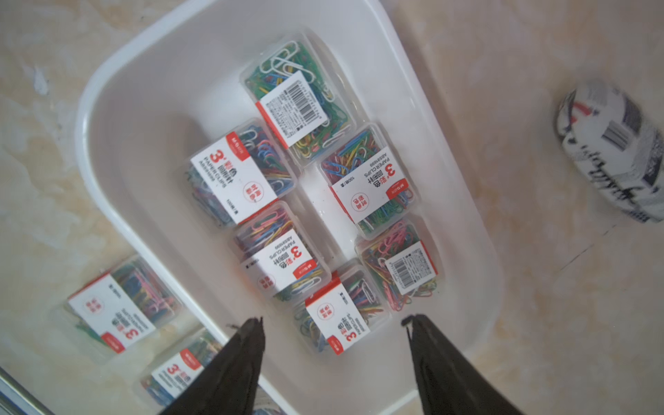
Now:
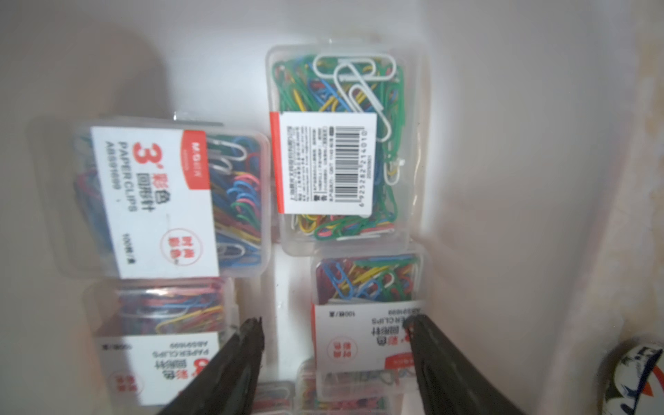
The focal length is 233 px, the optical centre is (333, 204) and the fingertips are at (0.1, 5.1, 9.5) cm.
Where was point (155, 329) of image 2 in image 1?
[264, 245]
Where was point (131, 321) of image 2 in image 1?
[251, 247]
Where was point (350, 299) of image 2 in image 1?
[348, 173]
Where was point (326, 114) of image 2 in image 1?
[278, 86]
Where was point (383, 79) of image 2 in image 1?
[294, 53]
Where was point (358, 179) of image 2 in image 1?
[311, 105]
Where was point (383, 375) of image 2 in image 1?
[396, 209]
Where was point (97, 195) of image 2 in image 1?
[207, 188]
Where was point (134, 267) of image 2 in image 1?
[238, 214]
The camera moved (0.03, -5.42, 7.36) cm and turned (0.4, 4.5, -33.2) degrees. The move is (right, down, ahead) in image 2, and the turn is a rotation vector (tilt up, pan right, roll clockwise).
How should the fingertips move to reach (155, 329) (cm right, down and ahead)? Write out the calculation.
In image 1: (264, 245)
Lens distortion: small
With the camera's turn undone = (264, 245) rotated by (-0.4, -4.5, 33.2) degrees = (232, 197)
Parallax in y = 197 - 329 = -132 px
Pixels from centre = 197 - 204 = -7 px
Depth = (focal length * move down - pixels from centre * move ahead) / parallax = (233 * (-5.42) - (-7) * 7.36) / (-132) = (-1262.86 - (-51.52)) / (-132) = -1211.34 / (-132) = 9.2 cm
Right of the camera ~ -7.1 cm
Down from the camera ~ 4.6 cm
From the fingertips = (right, down, depth) - fingertips = (-7.1, 4.6, 9.2) - (0.1, 5.1, 9.5) = (-7.2, -0.5, -0.3) cm
Between the fingers? no
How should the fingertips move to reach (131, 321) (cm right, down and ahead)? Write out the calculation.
In image 1: (251, 247)
Lens distortion: small
With the camera's turn undone = (251, 247) rotated by (-0.4, -4.5, 33.2) degrees = (220, 191)
Parallax in y = 191 - 321 = -130 px
Pixels from centre = 191 - 204 = -13 px
Depth = (focal length * move down - pixels from centre * move ahead) / parallax = (233 * (-5.42) - (-13) * 7.36) / (-130) = (-1262.86 - (-95.68)) / (-130) = -1167.18 / (-130) = 9.0 cm
Right of the camera ~ -7.9 cm
Down from the camera ~ 4.2 cm
From the fingertips = (right, down, depth) - fingertips = (-7.9, 4.2, 9.0) - (0.1, 5.1, 9.5) = (-8.0, -0.9, -0.5) cm
Between the fingers? no
